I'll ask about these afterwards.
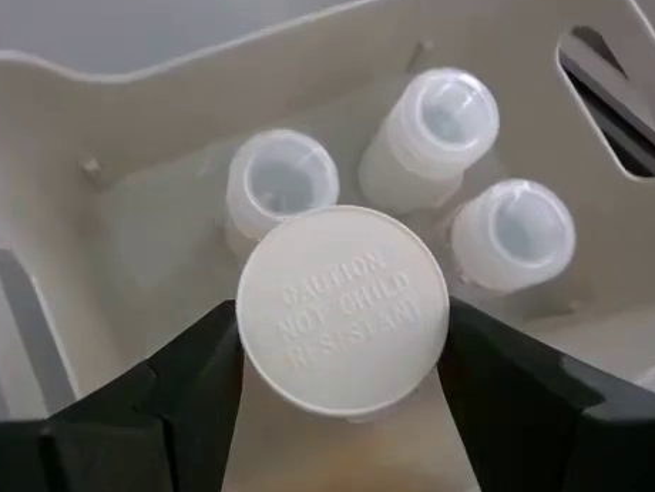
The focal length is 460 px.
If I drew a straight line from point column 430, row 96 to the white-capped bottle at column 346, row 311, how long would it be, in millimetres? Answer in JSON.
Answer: {"estimate_mm": 83}
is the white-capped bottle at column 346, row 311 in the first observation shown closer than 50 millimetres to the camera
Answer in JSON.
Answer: {"estimate": false}
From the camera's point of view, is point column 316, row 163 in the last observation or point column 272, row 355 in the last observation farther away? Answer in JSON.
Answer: {"estimate": "point column 316, row 163 in the last observation"}
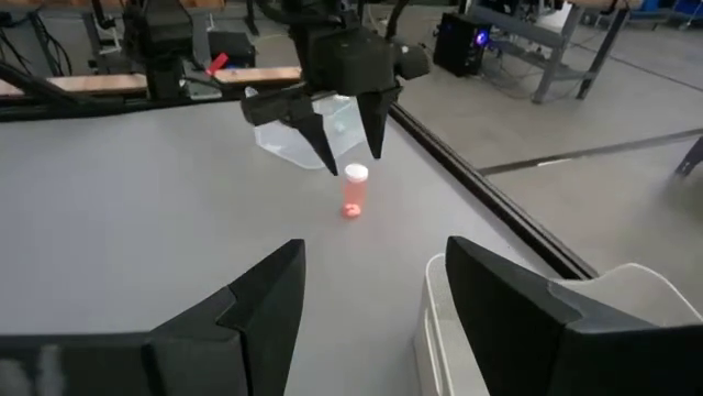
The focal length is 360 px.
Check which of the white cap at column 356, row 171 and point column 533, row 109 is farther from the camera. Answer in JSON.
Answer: {"estimate": "point column 533, row 109"}
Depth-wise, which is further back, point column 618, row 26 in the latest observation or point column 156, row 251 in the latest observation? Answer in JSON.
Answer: {"estimate": "point column 618, row 26 in the latest observation"}
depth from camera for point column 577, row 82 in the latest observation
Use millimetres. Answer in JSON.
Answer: {"estimate_mm": 3380}
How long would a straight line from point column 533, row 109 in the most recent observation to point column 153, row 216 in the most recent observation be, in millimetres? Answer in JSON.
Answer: {"estimate_mm": 3190}
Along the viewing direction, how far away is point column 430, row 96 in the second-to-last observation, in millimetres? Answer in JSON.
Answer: {"estimate_mm": 145}
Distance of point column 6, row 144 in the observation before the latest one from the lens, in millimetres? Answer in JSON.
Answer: {"estimate_mm": 115}
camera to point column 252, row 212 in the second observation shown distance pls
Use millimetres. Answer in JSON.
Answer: {"estimate_mm": 408}
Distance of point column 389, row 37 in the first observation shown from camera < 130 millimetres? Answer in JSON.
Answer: {"estimate": false}
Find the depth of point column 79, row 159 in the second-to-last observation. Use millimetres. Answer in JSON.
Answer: {"estimate_mm": 151}
